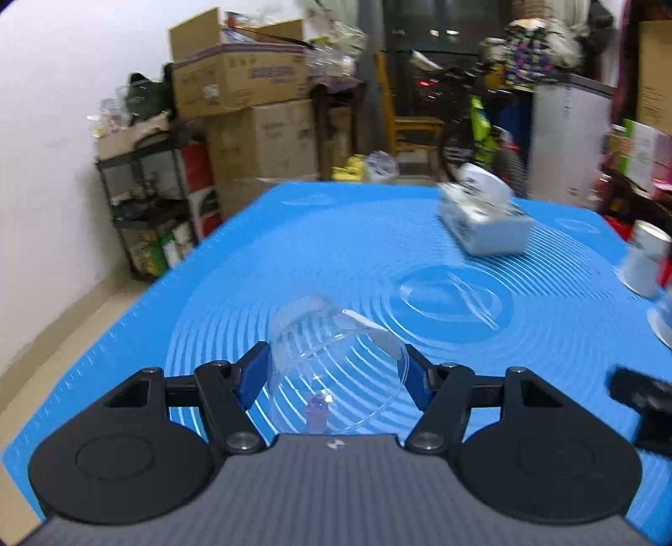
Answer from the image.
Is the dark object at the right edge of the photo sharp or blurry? It looks blurry.
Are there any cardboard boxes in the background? Yes, cardboard boxes are stacked in the background.
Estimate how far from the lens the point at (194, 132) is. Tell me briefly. Maybe 105 cm.
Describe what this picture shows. A black gripper with blue fingertips is around a clear plastic cup above a blue-covered surface, with a tissue pack, white cups and a cluttered room beyond.
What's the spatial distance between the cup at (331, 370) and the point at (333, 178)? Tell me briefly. Roughly 142 cm in a straight line.
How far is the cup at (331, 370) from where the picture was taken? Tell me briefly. Estimated at 24 cm.
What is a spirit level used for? It is used to check whether a surface is perfectly horizontal or vertical.
